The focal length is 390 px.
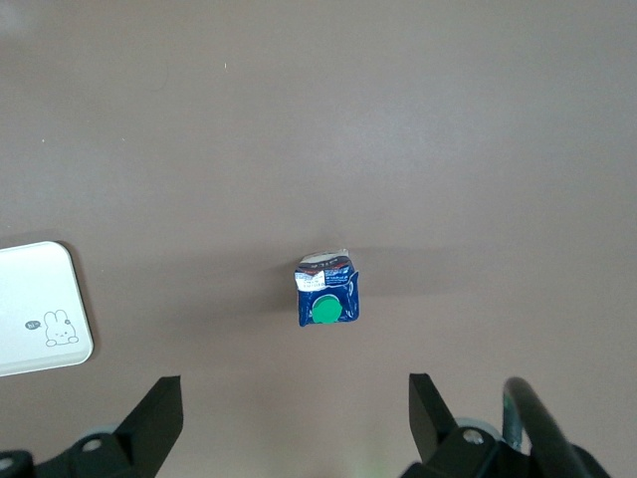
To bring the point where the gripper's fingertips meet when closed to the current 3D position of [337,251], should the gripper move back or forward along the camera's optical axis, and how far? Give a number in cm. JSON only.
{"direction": "forward", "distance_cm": 46.5}

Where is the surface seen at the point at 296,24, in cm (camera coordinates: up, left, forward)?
(32.8, 3.8, 58.1)

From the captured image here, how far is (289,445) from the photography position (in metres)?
0.69

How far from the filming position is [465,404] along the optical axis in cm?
66.0

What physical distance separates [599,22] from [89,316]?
0.94m

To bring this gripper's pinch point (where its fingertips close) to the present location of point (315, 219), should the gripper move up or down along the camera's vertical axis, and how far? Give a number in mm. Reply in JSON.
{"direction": "up", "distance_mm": 94}

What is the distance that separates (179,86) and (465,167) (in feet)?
1.53

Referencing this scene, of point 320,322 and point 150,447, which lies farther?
point 320,322

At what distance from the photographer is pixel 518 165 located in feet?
1.96

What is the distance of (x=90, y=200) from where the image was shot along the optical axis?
63.7 centimetres

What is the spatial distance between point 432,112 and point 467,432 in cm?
55.8

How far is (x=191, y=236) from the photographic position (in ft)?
2.09

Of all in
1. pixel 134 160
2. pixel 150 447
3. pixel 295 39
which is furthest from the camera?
pixel 134 160

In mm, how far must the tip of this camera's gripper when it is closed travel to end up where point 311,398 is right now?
551

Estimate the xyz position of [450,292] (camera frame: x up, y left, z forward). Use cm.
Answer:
(-8.5, -21.2, 63.1)

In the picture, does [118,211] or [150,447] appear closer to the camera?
[150,447]

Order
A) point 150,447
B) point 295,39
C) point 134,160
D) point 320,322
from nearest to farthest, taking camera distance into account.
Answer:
point 150,447, point 320,322, point 295,39, point 134,160

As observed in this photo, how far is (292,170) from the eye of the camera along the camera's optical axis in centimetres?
61.4

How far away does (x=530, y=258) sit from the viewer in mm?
617

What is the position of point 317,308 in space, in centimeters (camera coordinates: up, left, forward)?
(-7.6, 0.4, 43.1)

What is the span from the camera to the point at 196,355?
0.67m

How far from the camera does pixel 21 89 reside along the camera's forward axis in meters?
0.61

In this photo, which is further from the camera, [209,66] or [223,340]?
[223,340]

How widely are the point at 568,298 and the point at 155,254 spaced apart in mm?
686

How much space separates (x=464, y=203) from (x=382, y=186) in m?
0.13

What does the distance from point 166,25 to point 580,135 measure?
660mm

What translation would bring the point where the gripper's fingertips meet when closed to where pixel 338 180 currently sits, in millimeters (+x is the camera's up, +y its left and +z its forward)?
(155, -39, 449)
